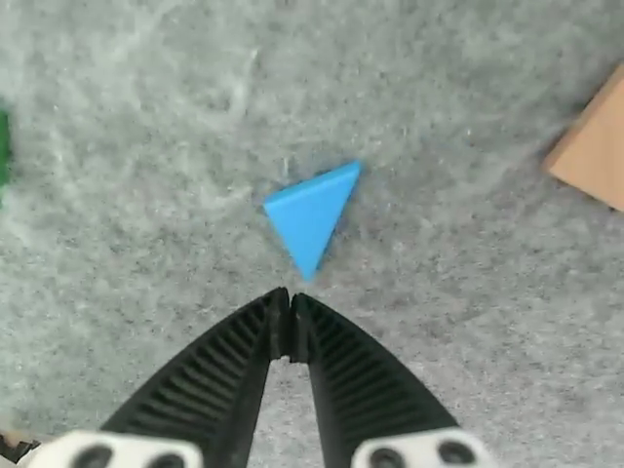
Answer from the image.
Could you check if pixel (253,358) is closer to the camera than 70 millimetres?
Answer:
no
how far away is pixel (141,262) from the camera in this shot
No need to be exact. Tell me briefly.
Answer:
By my estimate, pixel (141,262) is 178 millimetres from the camera.
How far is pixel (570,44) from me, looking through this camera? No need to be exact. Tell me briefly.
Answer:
The distance from the camera to pixel (570,44) is 126 millimetres.
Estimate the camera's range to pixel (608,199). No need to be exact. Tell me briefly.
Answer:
The camera sees pixel (608,199) at a depth of 140 millimetres.
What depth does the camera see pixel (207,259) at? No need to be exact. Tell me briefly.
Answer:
The picture puts pixel (207,259) at a depth of 174 millimetres.
